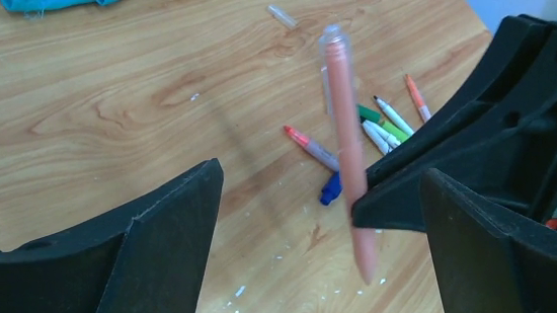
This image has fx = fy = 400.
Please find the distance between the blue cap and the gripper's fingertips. Measured from the fingertips, the blue cap is 0.189 m away.
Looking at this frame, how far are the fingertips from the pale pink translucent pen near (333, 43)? The distance from the fingertips to the pale pink translucent pen near (333, 43) is 0.049 m.
